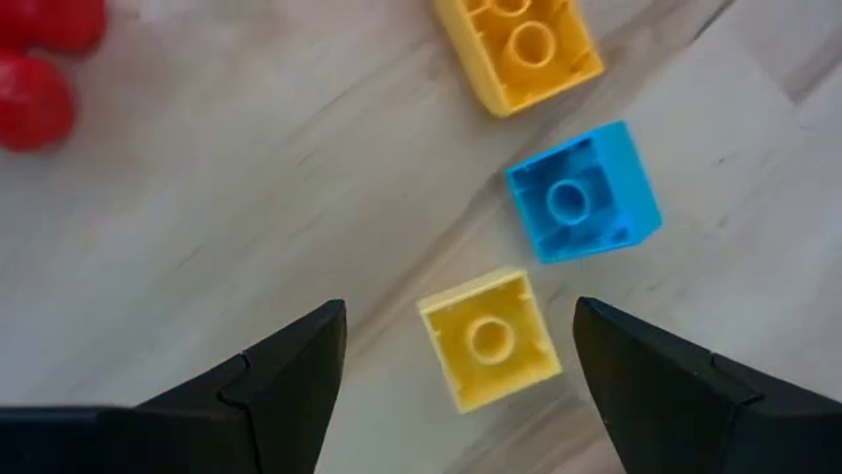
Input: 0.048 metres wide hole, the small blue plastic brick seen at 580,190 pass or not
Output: yep
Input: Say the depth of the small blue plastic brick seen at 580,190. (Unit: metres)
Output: ~0.118 metres
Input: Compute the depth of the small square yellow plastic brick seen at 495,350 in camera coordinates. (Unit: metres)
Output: ~0.123 metres
